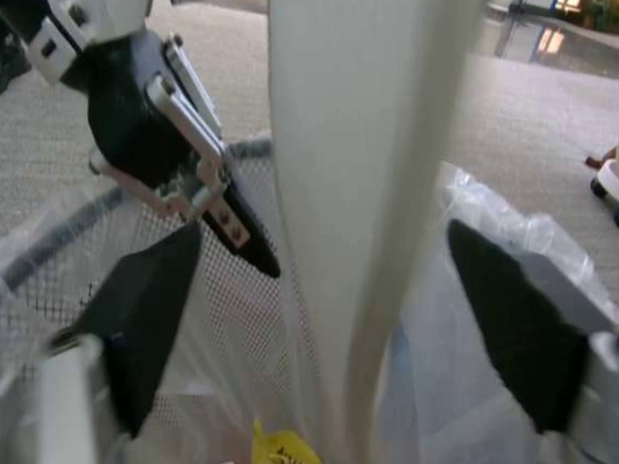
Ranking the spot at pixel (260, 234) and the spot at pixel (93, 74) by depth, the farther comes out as the spot at pixel (260, 234).
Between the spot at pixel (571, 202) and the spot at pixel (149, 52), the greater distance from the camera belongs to the spot at pixel (571, 202).
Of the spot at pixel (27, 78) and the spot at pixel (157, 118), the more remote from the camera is the spot at pixel (27, 78).
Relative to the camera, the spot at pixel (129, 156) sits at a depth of 130 millimetres.
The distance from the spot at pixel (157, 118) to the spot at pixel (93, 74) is 28 millimetres.
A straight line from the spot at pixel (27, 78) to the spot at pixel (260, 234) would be 1236 millimetres long.
